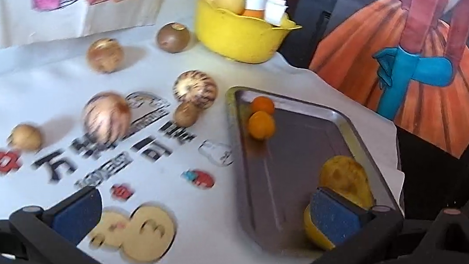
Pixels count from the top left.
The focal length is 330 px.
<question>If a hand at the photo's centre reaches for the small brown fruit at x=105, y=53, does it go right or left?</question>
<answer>Left.</answer>
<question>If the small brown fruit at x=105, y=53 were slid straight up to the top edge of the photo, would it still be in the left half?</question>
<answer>Yes.</answer>
